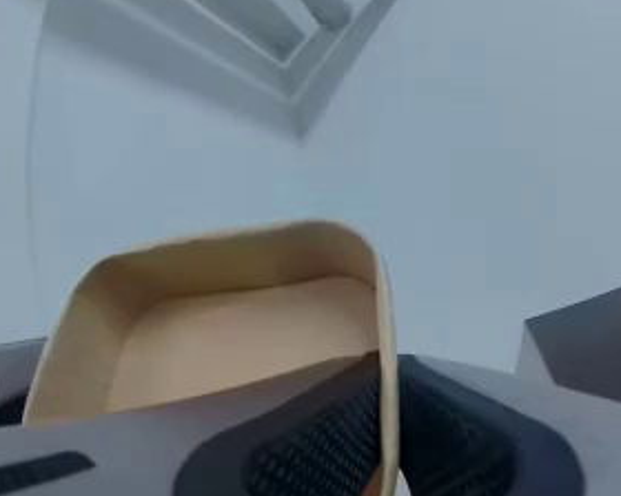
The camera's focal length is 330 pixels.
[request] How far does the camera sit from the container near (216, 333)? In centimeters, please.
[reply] Looks like 16.7 centimeters.
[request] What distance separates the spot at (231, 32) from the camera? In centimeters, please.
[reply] About 101.7 centimeters.
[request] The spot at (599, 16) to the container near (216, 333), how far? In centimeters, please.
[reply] approx 154.1 centimeters
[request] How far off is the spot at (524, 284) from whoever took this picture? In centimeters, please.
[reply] Depth: 102.4 centimeters.
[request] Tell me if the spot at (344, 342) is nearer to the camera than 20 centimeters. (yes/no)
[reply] yes
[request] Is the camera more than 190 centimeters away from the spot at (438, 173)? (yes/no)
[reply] no
